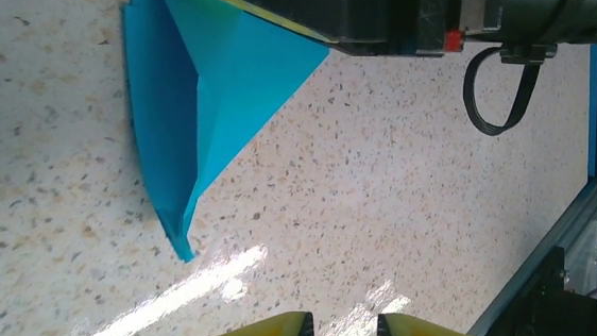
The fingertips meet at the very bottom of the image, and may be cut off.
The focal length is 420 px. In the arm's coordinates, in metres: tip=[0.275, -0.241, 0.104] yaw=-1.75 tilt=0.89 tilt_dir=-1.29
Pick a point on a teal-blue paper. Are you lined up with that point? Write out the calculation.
Teal-blue paper: pixel (214, 68)
Going straight down, the gripper lands at: (164, 249)
Error right in the picture ≈ 0.022 m
Error up in the picture ≈ 0.069 m
Picture right, in the arm's axes = (cos(yaw), sin(yaw)) = (cos(-1.75), sin(-1.75)) = (-0.178, -0.984)
Picture up, in the arm's axes = (-sin(yaw), cos(yaw)) = (0.984, -0.178)
Move = error right · picture right + error up · picture up = 0.022 · (-0.178, -0.984) + 0.069 · (0.984, -0.178) = (0.064, -0.034) m
Target = tip + move = (0.275, -0.241) + (0.064, -0.034) = (0.339, -0.275) m
Length of the move = √(0.064² + (-0.034)²) = 0.072 m
Lined up (within 0.02 m)? 0.072 ≥ 0.02, so no
